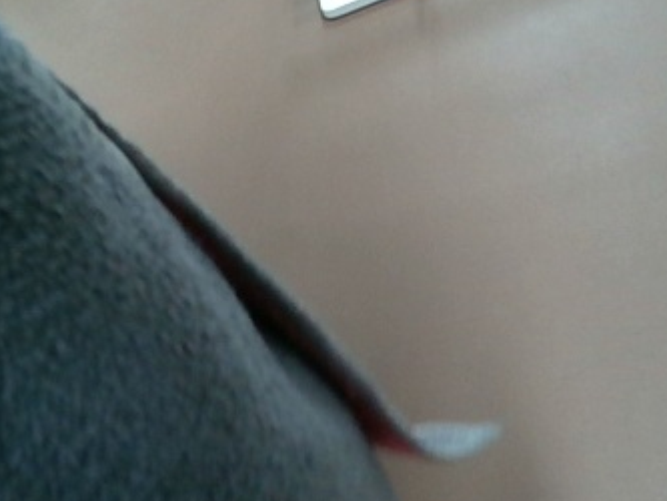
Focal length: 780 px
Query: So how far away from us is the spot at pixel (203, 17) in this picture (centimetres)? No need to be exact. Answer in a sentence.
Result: It's 87 centimetres away.
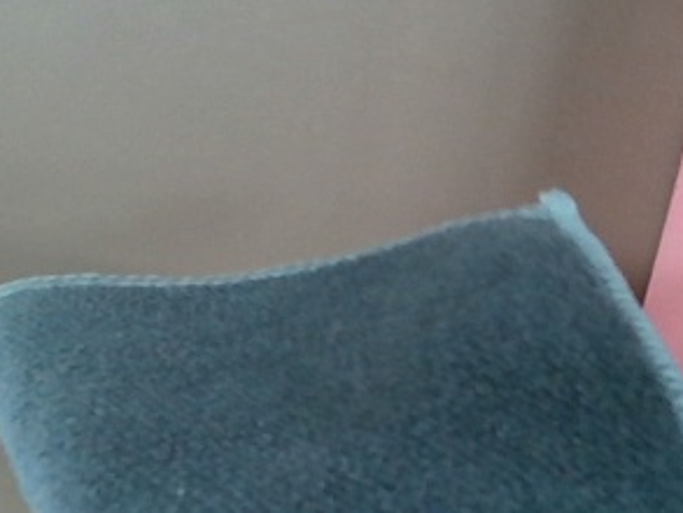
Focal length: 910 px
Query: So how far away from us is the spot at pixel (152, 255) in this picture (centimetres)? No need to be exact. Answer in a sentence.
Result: It's 37 centimetres away.
